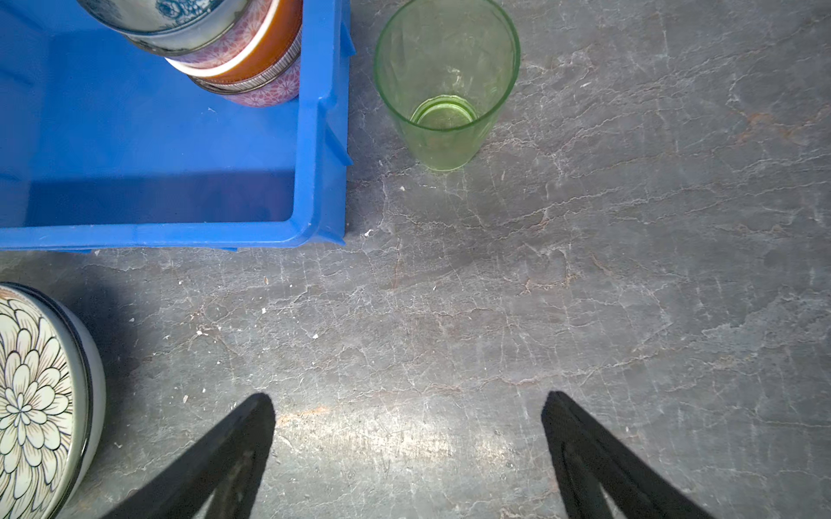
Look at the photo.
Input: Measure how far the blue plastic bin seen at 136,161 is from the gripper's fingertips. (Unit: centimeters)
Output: 35.1 cm
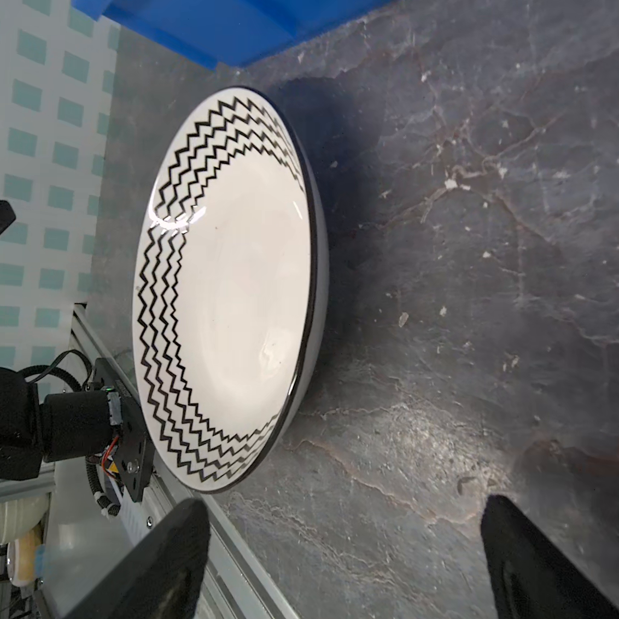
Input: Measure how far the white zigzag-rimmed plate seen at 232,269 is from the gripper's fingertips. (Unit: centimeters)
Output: 18.4 cm
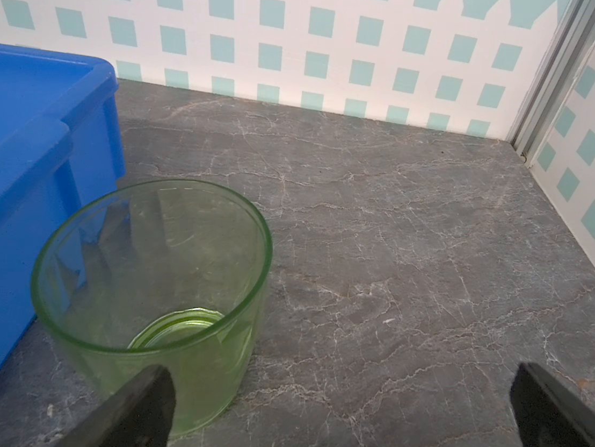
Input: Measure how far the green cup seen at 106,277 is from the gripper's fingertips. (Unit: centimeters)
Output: 12.5 cm
